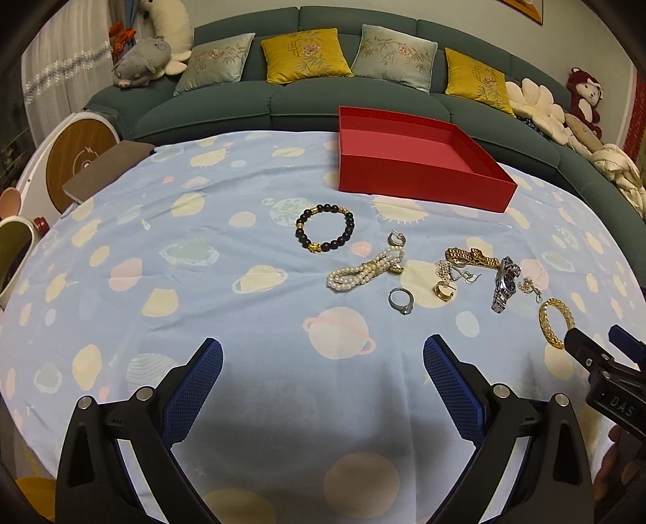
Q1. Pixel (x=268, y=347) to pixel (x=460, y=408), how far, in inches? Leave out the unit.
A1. 5.0

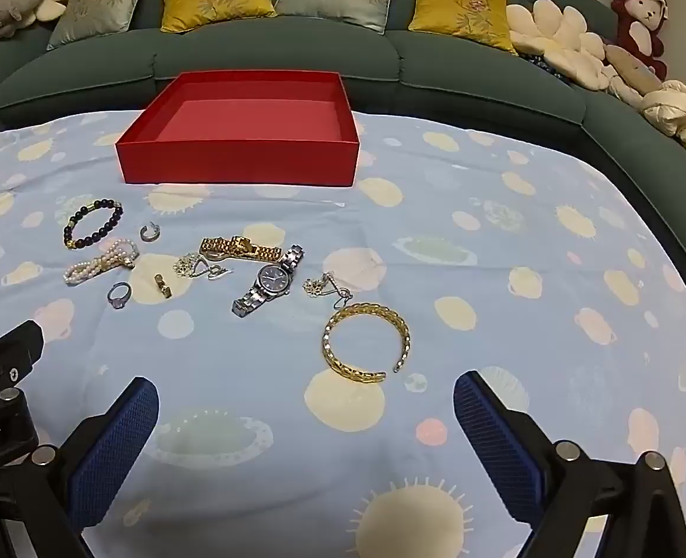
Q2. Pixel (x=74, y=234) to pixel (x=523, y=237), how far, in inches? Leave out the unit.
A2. 17.2

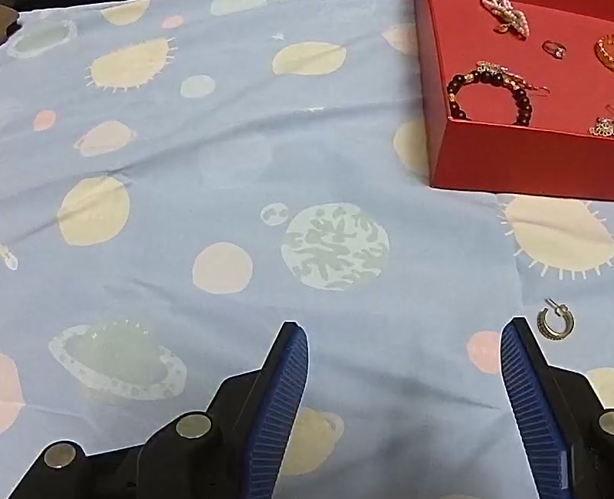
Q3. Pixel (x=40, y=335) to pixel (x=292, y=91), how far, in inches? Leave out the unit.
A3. 8.1

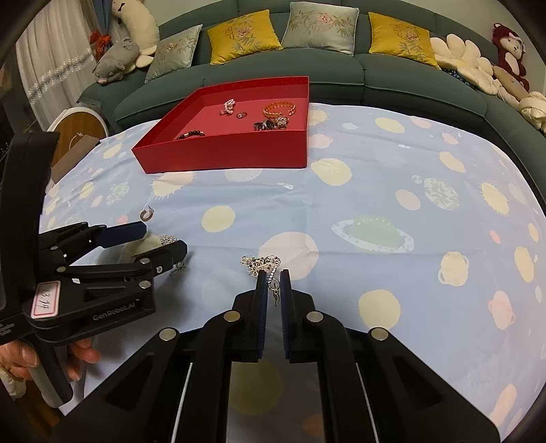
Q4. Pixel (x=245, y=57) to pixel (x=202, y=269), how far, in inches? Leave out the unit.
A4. 43.7

